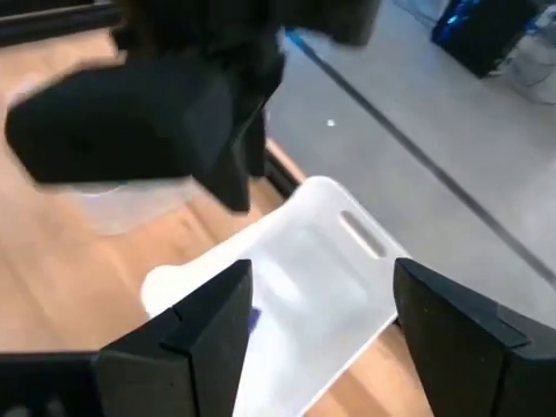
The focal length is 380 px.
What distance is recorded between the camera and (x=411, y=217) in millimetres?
1624

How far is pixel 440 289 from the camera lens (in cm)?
8.1

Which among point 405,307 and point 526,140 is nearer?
point 405,307

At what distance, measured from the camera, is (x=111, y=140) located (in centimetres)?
10.7

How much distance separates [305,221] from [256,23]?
27.5cm

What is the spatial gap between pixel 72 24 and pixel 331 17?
47.0cm

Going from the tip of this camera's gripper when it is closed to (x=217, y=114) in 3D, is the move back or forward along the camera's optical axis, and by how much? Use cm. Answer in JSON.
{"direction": "forward", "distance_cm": 1.8}

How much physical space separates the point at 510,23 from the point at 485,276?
1631 millimetres

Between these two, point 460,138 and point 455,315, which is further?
point 460,138

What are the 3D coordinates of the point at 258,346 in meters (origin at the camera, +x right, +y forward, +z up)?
(-0.017, 0.332, -0.122)

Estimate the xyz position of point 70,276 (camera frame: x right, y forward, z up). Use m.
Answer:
(-0.180, 0.331, -0.059)

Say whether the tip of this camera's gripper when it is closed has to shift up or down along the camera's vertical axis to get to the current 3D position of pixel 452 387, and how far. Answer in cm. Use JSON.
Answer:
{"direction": "down", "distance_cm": 1.7}

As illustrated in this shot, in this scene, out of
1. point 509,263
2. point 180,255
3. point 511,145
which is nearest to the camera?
point 180,255

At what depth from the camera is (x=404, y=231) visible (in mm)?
1574

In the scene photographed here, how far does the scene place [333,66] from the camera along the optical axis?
2122 millimetres

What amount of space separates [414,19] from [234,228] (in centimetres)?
287.7

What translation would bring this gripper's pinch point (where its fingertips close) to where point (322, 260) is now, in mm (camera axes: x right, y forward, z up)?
(32, 285, -35)

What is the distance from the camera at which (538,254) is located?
5.542ft

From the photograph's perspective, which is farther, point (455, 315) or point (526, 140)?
point (526, 140)

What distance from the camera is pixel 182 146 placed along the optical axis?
10.6 cm

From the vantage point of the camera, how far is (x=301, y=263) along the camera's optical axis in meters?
0.39

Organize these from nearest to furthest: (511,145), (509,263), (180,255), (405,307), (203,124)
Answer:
1. (405,307)
2. (203,124)
3. (180,255)
4. (509,263)
5. (511,145)

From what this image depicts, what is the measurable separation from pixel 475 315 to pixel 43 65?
533mm

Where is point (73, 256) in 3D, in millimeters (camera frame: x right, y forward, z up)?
(-182, 341, -43)

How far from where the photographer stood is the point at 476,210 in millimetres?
1754

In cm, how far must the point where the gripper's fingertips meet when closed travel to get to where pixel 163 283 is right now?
20.2
